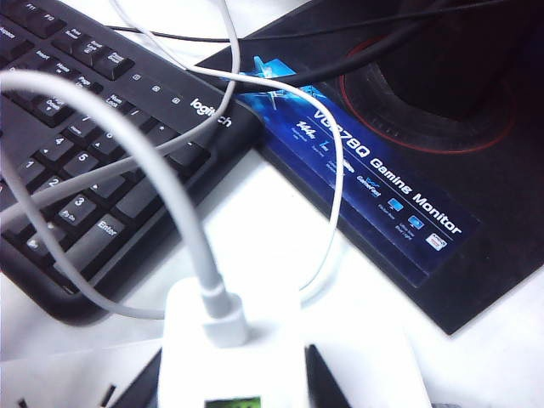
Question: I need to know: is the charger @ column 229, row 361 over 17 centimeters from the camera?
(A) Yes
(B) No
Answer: (B)

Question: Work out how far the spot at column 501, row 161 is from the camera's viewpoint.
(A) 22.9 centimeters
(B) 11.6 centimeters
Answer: (A)

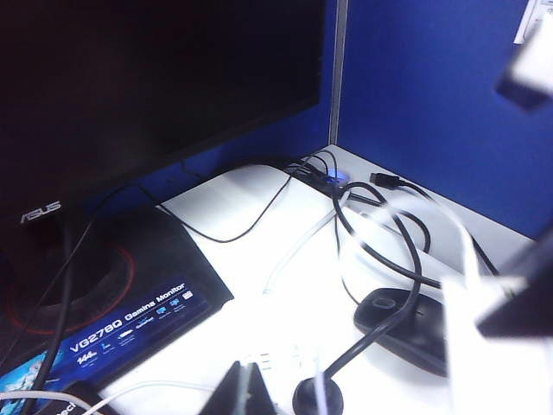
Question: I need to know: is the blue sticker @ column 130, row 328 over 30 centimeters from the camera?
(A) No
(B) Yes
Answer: (B)

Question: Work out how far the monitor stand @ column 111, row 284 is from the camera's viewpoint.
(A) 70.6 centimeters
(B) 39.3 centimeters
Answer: (B)

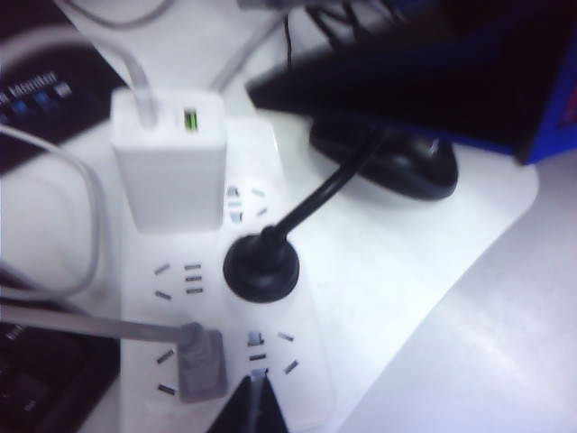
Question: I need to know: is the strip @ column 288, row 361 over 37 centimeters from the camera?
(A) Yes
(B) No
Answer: (B)

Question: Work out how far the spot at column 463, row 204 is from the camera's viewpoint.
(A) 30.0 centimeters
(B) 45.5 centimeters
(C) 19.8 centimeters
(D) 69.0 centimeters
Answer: (A)

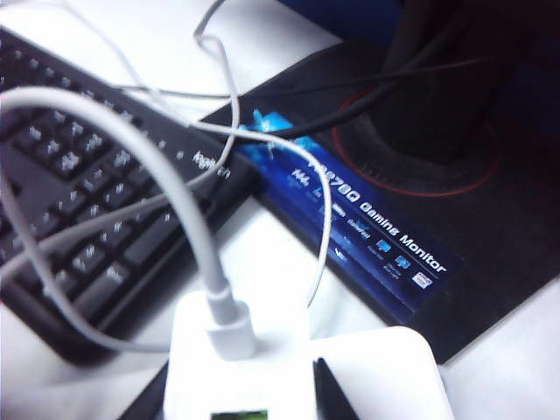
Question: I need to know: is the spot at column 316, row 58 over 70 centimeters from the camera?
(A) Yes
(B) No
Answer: (B)

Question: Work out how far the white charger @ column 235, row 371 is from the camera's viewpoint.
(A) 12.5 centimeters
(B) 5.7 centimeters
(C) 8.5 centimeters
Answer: (C)

